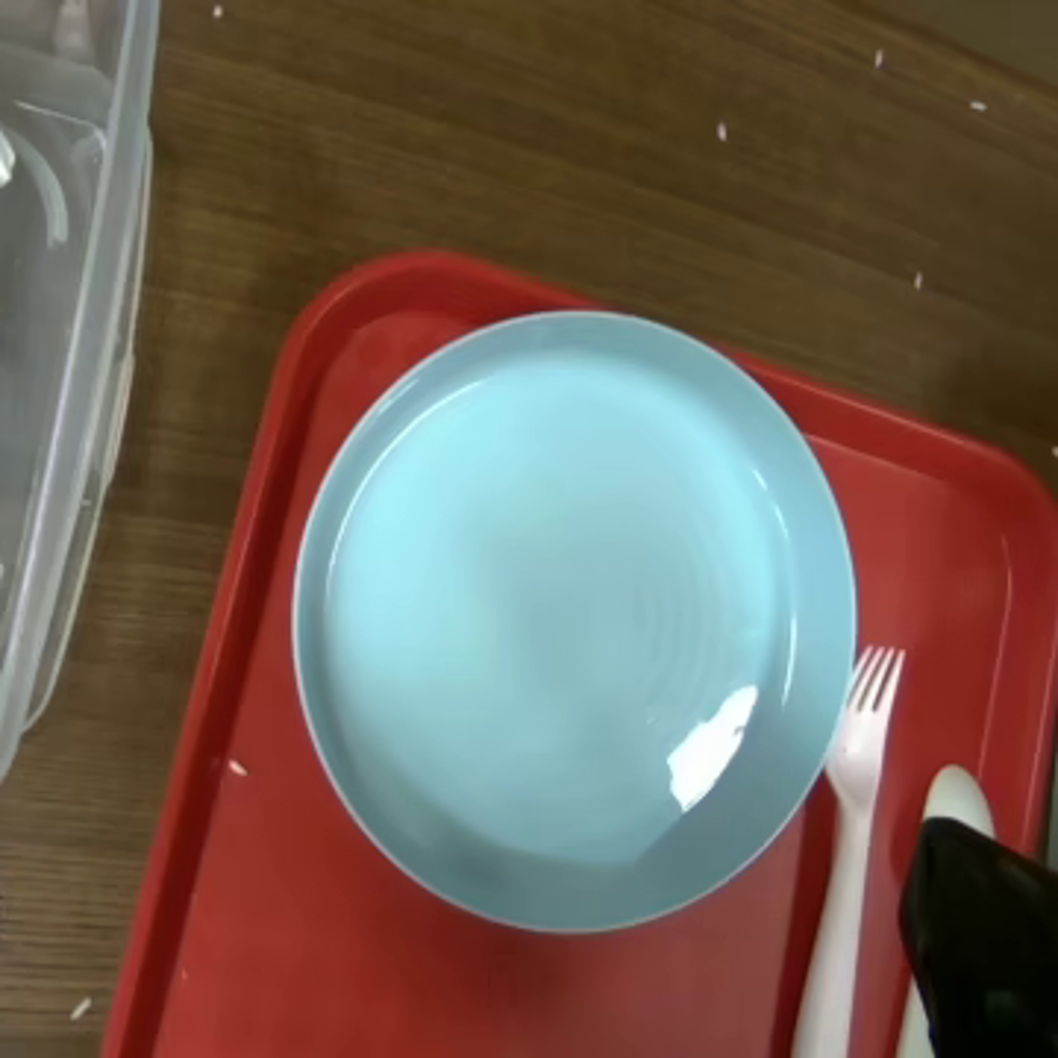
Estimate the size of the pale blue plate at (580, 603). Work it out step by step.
Real span ≈ 18.6 cm
Edge pixels: (574, 312), (574, 930)
Span in pixels = 930 - 312 = 618 px
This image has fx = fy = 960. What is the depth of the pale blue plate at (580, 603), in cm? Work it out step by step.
Distance from the camera = focal length × real span / span in pixels = 960 × 18.6 / 618 = 28.9 cm
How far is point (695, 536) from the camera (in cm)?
31.5
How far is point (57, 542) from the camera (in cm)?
26.1
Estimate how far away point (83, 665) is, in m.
0.27
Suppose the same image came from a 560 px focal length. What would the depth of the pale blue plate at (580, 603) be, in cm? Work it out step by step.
Distance from the camera = focal length × real span / span in pixels = 560 × 18.6 / 618 = 16.9 cm
